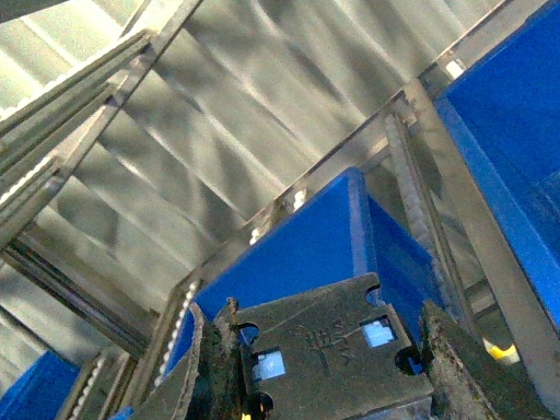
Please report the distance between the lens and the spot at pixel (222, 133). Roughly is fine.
49 in
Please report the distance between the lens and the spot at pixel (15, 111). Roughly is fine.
27 in
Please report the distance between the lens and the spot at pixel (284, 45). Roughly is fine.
43 in
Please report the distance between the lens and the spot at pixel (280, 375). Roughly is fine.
3 in
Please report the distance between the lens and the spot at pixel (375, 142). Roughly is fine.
46 in
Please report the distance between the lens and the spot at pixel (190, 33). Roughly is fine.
44 in
